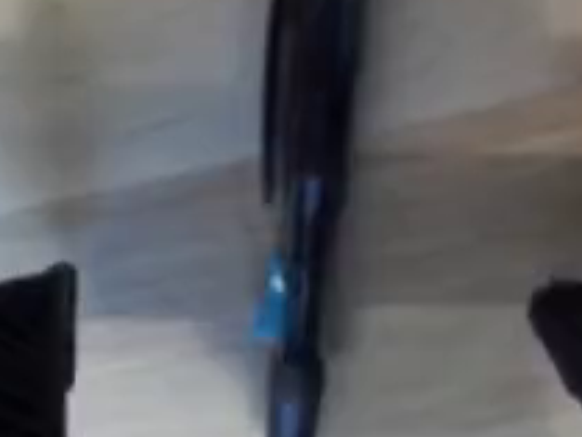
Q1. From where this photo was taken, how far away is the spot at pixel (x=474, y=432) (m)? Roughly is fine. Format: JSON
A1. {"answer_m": 0.26}

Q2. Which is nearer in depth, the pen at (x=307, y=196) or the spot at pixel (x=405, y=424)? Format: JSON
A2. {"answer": "pen at (x=307, y=196)"}

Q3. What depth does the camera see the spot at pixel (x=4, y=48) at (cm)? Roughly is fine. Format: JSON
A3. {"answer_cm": 18}

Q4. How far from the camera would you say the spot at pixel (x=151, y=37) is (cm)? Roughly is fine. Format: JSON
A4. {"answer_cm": 19}

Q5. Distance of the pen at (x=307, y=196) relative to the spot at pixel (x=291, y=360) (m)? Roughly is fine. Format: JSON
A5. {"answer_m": 0.04}

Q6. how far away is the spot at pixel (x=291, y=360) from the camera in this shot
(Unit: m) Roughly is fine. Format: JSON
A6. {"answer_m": 0.23}

